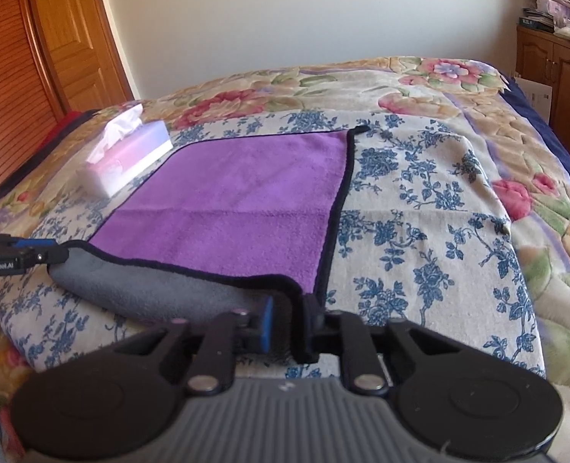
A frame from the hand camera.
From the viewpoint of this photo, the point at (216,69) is 146.9cm away.
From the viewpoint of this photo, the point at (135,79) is 158.2cm away.
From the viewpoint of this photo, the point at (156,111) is 75.1cm away.
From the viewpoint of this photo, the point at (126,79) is 152.2cm away.
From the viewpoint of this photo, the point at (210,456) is 3.5cm away.
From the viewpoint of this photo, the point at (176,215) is 27.3cm away.
